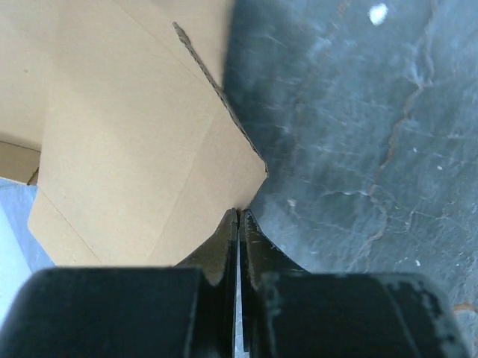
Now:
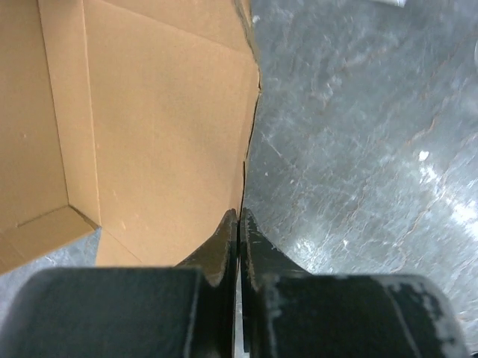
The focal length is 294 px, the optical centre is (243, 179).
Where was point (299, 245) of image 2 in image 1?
hidden
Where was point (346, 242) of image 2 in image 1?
[292, 202]
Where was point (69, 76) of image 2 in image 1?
out of view
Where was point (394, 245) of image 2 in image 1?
[363, 194]
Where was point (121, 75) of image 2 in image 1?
out of view
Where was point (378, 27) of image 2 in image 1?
out of view
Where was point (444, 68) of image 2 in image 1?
out of view
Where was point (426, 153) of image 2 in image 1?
[383, 6]
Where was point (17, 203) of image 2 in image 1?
out of view
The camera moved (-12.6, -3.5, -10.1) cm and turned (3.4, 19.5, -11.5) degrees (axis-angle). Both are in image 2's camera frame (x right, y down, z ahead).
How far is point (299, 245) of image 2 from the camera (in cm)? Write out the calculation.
Same point in image 1: hidden, so can't triangulate
Depth by eye: about 27.9 cm
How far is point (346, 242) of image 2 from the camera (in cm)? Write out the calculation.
Same point in image 1: (292, 202)
Lens distortion: small
Without the rotation = (292, 202) rotated by (-3.4, -19.5, 11.5) degrees = (184, 219)
Shift in x = 184 - 346 = -162 px
Pixels from centre = 184 - 243 = -59 px
Depth = (focal length * move right - pixels from centre * move ahead) / shift = (294 * (-12.6) - (-59) * (-10.1)) / (-162) = (-3704.4 - 595.9) / (-162) = -4300.3 / (-162) = 26.5 cm
